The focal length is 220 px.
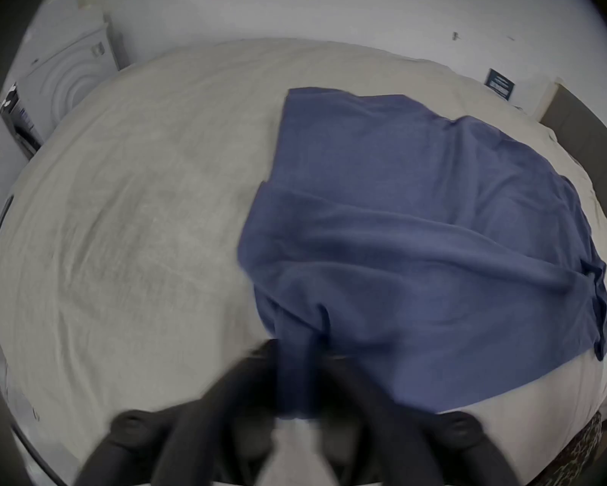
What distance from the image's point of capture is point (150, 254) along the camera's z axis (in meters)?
0.133

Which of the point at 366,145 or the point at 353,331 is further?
the point at 366,145

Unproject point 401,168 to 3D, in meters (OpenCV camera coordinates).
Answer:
(0.087, -0.066, 0.172)

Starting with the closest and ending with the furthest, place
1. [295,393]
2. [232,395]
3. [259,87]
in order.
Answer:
[232,395]
[295,393]
[259,87]

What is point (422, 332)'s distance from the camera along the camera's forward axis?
111mm

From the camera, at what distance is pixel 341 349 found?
0.365 ft

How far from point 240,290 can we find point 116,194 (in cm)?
17.4

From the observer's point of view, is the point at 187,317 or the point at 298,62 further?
the point at 298,62

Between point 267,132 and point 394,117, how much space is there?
0.490 feet

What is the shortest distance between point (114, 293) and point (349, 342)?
16.7 centimetres

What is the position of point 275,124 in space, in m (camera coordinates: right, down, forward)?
(-0.029, -0.126, 0.204)

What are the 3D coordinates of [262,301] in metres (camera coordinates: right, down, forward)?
(-0.023, 0.033, 0.118)

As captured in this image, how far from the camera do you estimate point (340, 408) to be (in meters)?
0.061

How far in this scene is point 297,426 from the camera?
3.41 inches

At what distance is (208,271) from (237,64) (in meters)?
0.447

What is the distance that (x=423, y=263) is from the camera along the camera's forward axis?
129 mm

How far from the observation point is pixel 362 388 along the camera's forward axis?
6.4 centimetres

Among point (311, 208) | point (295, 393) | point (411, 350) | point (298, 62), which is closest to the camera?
point (295, 393)

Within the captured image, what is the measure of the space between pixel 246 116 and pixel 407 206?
0.194 meters

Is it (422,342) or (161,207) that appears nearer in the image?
(422,342)

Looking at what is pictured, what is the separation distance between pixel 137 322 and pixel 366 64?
576 millimetres

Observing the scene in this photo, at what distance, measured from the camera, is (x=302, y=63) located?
32.9 centimetres

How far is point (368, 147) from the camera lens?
0.608ft
